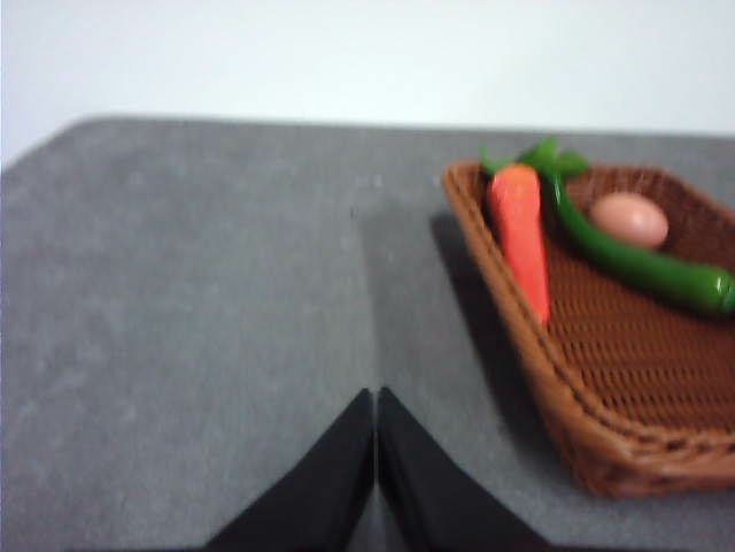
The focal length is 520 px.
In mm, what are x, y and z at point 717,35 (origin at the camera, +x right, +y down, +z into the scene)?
(449, -318, 685)

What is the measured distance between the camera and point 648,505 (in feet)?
0.781

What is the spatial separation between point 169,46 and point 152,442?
564mm

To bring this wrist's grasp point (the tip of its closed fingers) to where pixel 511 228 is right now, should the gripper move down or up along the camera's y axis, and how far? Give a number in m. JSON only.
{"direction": "up", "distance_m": 0.064}

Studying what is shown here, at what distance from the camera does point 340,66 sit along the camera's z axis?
68.2 centimetres

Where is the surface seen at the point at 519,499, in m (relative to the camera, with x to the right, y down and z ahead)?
(0.065, 0.101, 0.238)

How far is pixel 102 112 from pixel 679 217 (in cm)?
68.3

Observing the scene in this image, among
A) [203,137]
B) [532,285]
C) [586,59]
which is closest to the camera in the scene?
[532,285]

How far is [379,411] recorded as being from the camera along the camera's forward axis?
0.117m

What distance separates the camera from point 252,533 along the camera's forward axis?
0.069 meters

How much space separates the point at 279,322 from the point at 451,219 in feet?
0.690

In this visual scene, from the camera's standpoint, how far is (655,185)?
43.0 cm

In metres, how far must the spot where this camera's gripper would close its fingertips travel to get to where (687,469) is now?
0.132

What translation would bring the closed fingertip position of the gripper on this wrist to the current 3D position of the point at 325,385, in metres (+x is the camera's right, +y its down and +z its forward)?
(-0.030, 0.032, 0.171)

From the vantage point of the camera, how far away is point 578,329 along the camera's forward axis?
32.9 cm

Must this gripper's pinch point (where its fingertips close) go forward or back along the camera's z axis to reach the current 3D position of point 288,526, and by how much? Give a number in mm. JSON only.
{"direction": "back", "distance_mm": 52}

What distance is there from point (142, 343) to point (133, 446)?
80 mm

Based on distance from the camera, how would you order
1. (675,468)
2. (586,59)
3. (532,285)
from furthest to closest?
(586,59)
(532,285)
(675,468)

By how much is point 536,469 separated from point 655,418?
7.1 cm

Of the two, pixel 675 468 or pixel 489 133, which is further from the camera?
pixel 489 133

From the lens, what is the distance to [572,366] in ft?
0.985

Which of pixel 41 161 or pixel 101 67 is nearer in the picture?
pixel 41 161

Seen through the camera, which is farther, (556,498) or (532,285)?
(532,285)

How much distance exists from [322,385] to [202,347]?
80 mm

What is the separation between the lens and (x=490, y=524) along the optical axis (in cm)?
7.0

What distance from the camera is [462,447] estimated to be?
0.859 feet

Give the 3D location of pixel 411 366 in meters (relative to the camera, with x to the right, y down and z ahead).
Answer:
(0.021, 0.053, 0.310)
